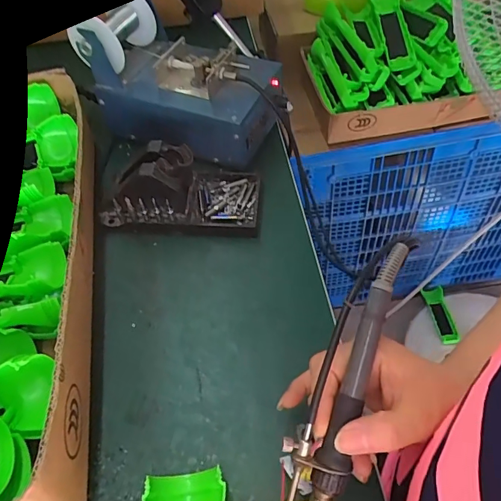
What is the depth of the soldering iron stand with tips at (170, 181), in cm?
44.3
